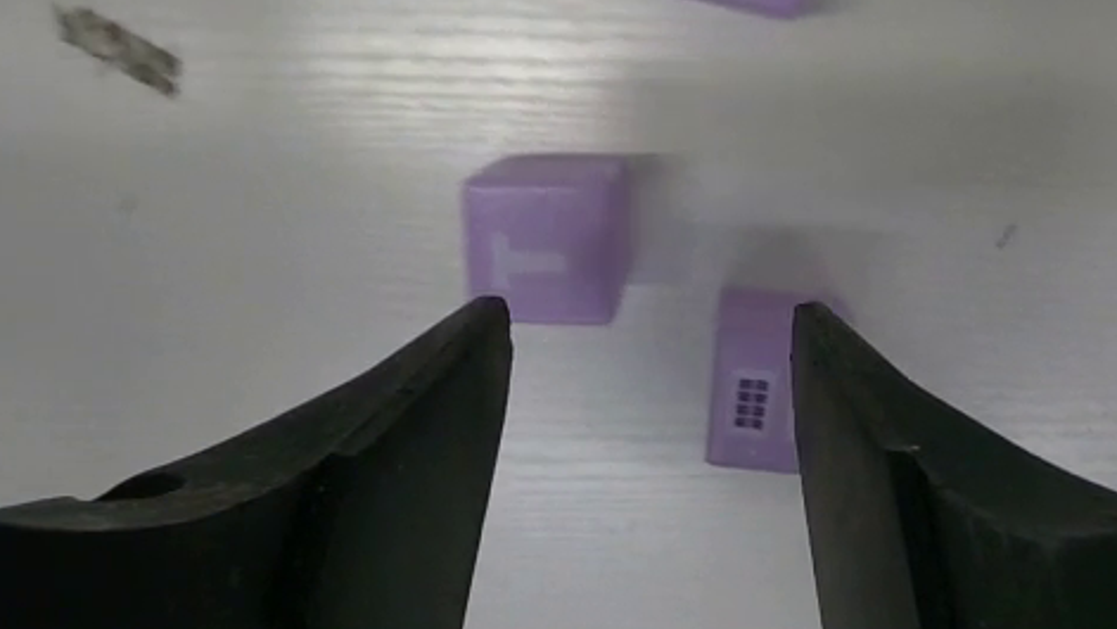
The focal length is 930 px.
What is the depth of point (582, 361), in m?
0.218
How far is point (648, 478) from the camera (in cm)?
22.2
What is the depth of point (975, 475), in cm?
7.9
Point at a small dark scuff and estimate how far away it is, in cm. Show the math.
Location: (88, 32)
Opposite edges: (55, 13), (178, 80)
Size in pixels = √((178 - 55)² + (80 - 13)²) = 140 px
Real size ≈ 3.2 cm
Depth = focal length × real size / size in pixels = 930 × 3.2 / 140 = 21.3 cm
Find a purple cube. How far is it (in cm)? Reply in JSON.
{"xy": [752, 328], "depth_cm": 19.9}
